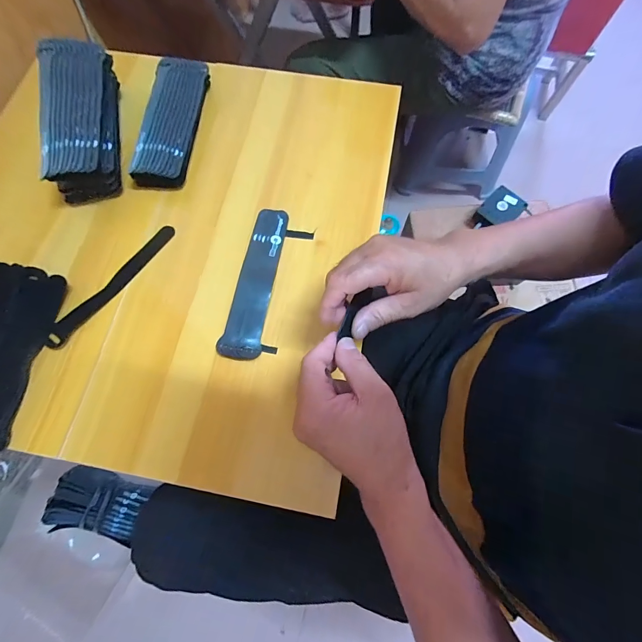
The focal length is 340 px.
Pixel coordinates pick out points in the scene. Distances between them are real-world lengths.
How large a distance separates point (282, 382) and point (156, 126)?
381 mm

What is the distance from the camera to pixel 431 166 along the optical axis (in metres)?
0.960

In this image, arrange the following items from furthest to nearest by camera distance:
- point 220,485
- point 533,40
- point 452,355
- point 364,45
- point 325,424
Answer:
point 364,45 > point 533,40 > point 452,355 > point 220,485 > point 325,424

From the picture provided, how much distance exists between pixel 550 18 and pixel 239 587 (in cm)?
94.2

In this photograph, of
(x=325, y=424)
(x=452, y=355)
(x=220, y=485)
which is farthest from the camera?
(x=452, y=355)

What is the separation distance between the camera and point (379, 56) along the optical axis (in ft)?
2.144

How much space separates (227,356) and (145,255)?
17.8 cm

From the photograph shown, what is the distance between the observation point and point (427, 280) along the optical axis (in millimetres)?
288

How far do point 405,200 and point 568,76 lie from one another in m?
0.610

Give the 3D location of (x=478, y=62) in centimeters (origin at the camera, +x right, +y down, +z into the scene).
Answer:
(28.5, -46.9, 61.1)

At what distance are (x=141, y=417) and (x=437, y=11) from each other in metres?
0.694

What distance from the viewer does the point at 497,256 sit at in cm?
30.9

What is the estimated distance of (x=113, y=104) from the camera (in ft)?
1.530

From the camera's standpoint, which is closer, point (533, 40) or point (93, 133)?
point (93, 133)

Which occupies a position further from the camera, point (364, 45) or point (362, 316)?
point (364, 45)

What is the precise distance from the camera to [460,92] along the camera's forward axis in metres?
0.652

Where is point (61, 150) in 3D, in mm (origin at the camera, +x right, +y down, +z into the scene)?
(-313, -206, 406)

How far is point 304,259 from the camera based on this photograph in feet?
1.412

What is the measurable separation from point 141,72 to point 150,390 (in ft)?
1.638

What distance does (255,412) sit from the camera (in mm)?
380

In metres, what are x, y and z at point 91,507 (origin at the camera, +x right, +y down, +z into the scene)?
(-0.485, 0.393, 0.710)

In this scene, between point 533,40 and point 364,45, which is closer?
point 533,40

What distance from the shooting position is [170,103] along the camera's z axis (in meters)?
0.467
